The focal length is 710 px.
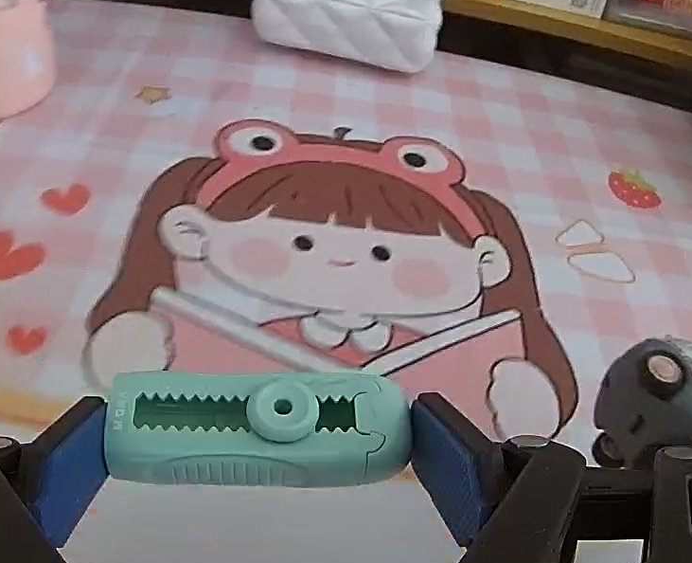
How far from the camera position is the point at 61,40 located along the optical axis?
435 millimetres

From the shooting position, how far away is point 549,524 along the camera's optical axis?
7.9cm

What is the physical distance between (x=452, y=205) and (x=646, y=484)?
0.288 m

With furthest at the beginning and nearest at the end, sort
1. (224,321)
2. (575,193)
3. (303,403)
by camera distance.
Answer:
1. (575,193)
2. (224,321)
3. (303,403)

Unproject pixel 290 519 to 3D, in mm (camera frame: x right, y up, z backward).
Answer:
(-17, -80, -229)

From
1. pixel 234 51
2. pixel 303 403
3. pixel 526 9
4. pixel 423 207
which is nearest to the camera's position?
pixel 303 403

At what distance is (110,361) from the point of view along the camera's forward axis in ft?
0.853

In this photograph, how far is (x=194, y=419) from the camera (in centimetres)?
13.2

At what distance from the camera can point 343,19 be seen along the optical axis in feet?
1.406

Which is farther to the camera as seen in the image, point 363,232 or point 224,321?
point 363,232

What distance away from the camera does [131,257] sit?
0.992 ft

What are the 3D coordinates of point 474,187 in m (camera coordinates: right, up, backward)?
(0.072, 0.052, -0.387)

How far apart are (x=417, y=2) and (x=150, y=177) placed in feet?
0.699

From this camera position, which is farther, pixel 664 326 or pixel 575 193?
pixel 575 193

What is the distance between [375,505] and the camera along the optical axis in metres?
0.238

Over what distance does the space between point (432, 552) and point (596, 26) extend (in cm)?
44.0

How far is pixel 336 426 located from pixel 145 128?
11.33 inches

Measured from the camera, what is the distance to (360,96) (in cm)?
43.7

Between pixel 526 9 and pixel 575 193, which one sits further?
pixel 526 9

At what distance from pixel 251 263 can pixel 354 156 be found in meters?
0.108

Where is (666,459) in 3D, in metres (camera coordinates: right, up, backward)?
(0.047, -0.026, -0.093)

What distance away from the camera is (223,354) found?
0.900ft

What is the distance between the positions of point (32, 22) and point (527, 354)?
305 millimetres
